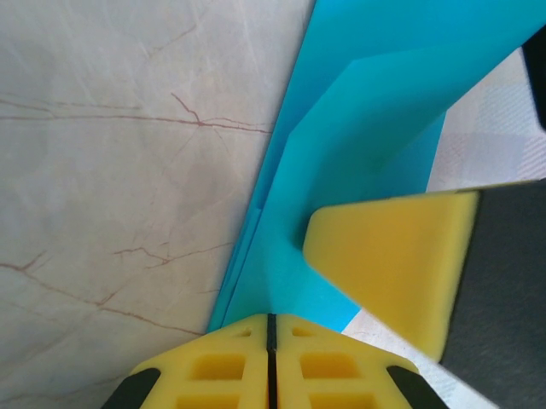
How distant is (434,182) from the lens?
15.4 centimetres

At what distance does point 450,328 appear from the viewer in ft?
0.209

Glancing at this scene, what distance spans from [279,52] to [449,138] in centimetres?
11.2

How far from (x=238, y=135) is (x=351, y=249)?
0.037 meters

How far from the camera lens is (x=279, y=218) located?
0.087 metres

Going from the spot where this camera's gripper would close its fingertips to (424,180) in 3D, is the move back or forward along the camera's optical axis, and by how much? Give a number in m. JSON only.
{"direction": "forward", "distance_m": 0.049}

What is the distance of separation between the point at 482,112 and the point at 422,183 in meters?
0.075

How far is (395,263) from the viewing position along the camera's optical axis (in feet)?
0.232

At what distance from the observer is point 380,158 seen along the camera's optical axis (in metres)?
0.108

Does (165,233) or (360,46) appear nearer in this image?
(165,233)

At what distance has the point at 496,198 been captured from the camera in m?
0.064

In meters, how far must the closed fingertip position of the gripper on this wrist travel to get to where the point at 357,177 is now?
0.053

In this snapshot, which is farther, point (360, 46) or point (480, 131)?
point (480, 131)

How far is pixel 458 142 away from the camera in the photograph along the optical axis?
0.164 metres

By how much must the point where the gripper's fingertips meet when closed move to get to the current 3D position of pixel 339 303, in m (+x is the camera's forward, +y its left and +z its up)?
(0.024, -0.024, 0.001)

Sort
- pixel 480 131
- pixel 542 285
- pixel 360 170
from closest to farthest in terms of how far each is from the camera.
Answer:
pixel 542 285, pixel 360 170, pixel 480 131

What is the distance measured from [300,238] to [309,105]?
36mm

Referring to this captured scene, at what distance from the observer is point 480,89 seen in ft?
0.560

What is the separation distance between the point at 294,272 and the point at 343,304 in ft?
0.109

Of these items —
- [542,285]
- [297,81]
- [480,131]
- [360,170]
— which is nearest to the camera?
[542,285]

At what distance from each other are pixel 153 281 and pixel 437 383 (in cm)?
23.8

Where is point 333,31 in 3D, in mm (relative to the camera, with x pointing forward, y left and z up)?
(85, -17, 45)

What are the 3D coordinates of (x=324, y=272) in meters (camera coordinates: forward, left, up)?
(0.083, -0.014, -0.017)

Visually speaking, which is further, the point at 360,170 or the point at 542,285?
the point at 360,170

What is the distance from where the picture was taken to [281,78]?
80 millimetres

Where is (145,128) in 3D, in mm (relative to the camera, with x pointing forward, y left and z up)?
(61, 22, 14)

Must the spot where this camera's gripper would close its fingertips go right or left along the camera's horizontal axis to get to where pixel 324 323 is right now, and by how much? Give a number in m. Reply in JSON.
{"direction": "right", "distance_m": 0.018}
